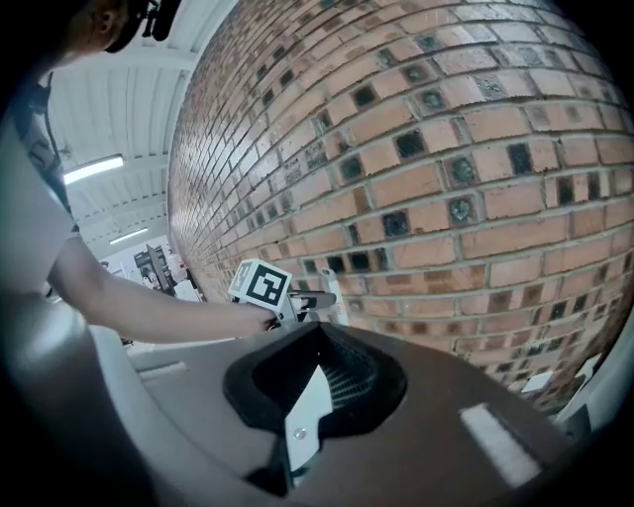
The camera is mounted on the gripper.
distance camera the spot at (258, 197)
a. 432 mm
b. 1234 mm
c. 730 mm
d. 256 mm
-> a
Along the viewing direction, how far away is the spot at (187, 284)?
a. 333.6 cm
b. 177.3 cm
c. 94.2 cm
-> b
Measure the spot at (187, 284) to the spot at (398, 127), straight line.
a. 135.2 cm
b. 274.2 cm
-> b
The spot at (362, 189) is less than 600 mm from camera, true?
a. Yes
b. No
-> a
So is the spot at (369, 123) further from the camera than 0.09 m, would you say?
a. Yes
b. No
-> a
